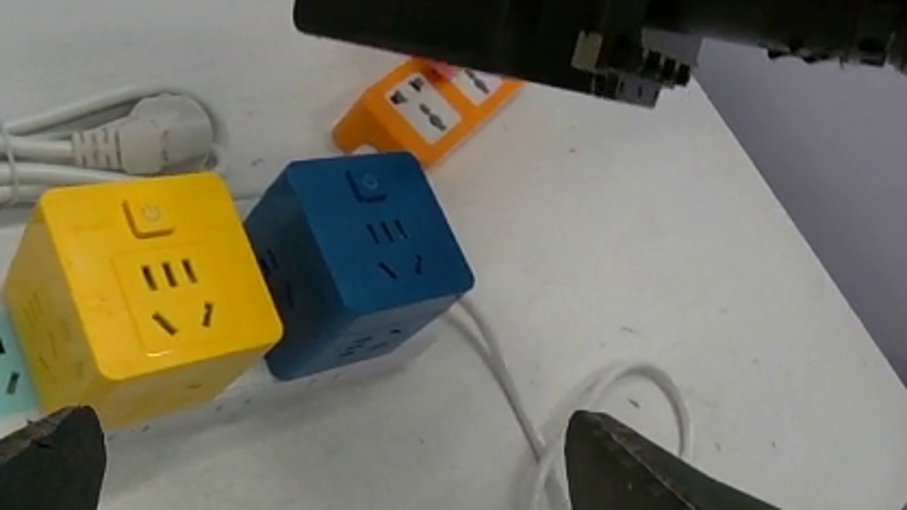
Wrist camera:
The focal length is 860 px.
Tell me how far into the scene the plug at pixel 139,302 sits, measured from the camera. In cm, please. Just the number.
23.7
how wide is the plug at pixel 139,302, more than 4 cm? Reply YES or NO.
YES
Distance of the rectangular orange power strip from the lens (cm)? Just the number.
42.5
